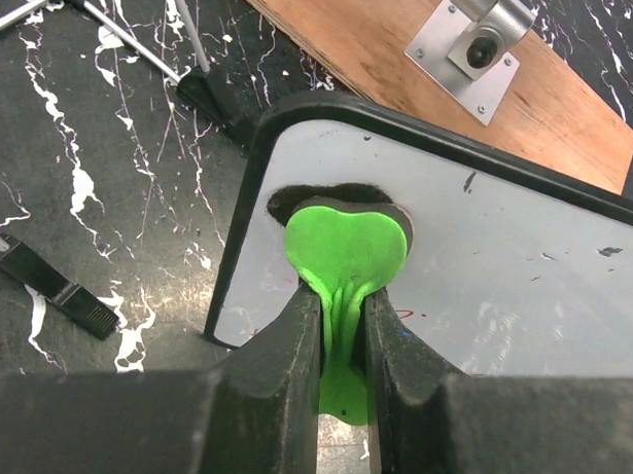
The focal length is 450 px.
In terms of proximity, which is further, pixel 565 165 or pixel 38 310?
pixel 565 165

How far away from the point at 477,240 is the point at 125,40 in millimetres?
277

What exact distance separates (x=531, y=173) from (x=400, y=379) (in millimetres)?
87

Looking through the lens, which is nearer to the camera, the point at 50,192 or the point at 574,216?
the point at 574,216

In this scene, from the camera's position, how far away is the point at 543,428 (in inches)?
1.18

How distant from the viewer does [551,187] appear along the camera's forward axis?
129mm

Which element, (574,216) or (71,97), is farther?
(71,97)

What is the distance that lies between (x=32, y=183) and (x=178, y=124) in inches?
3.67

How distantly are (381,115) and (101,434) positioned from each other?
10.5 centimetres

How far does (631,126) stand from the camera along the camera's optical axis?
19.81 inches

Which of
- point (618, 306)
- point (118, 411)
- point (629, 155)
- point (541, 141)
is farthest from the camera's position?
point (629, 155)

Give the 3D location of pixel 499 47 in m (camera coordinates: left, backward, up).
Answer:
(-0.152, -0.358, 0.157)

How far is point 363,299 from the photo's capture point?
0.125 m

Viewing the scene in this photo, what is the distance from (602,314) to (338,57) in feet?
0.894

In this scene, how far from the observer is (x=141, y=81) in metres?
0.306

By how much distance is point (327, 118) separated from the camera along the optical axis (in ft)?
0.400

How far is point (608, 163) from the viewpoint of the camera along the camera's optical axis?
17.61 inches

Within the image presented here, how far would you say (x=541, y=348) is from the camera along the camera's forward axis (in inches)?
8.12

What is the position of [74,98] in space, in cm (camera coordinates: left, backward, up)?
(15.1, -28.9, 8.7)

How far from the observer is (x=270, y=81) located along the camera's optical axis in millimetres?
342

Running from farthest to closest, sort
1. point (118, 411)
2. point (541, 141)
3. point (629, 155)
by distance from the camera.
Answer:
point (629, 155) > point (541, 141) > point (118, 411)

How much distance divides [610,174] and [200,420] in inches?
20.68

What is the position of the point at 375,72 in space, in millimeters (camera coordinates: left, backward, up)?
(-49, -365, 136)
